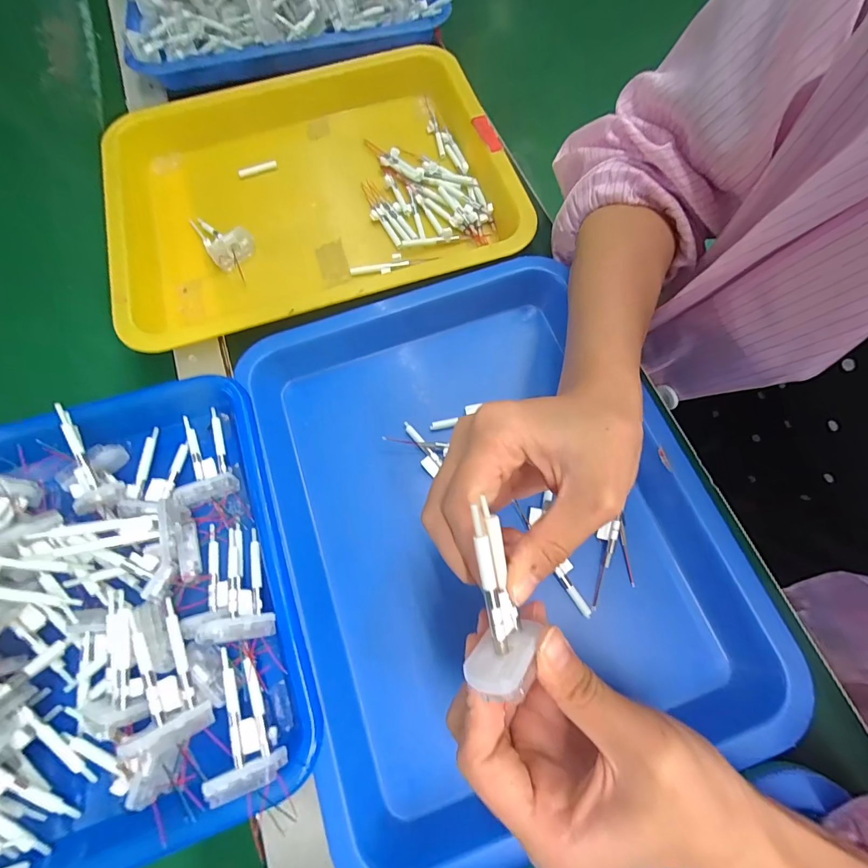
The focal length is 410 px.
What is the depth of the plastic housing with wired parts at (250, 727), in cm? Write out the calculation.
Opposite edges: (246, 656), (226, 804)
Actual size ≈ 7.7 cm
Size in pixels = √((246 - 226)² + (804 - 656)²) = 149 px
Distance from the camera = focal length × actual size / size in pixels = 410 × 7.7 / 149 = 21.2 cm
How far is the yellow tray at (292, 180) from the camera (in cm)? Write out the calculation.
Opposite edges: (106, 247), (501, 139)
Actual size ≈ 36.5 cm
Size in pixels = √((501 - 106)² + (247 - 139)²) = 409 px
Distance from the camera = focal length × actual size / size in pixels = 410 × 36.5 / 409 = 36.6 cm
